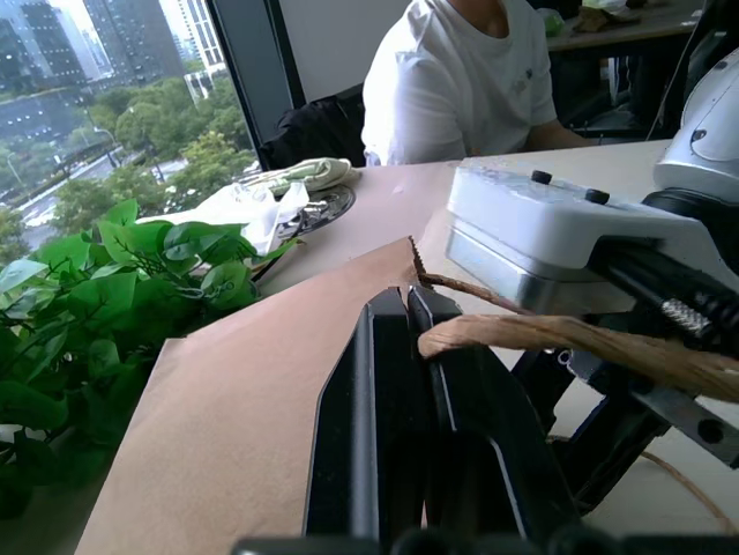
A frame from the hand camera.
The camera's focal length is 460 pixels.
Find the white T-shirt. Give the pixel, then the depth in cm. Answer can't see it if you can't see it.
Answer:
(456,81), 80.4 cm
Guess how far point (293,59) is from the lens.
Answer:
96.3 cm
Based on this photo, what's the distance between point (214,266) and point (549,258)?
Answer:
38.8 cm
